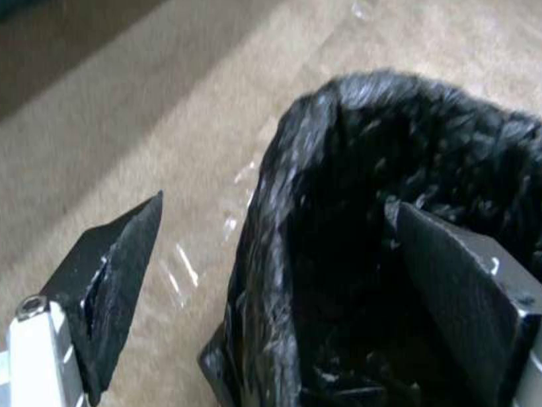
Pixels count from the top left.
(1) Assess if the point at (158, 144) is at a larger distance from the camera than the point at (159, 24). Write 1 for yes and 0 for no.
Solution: 0
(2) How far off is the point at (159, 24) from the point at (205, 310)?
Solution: 405 millimeters
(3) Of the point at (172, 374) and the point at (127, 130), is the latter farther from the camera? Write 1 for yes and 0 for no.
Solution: 1
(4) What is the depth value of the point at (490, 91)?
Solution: 824 millimeters
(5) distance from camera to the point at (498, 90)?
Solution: 841 millimeters
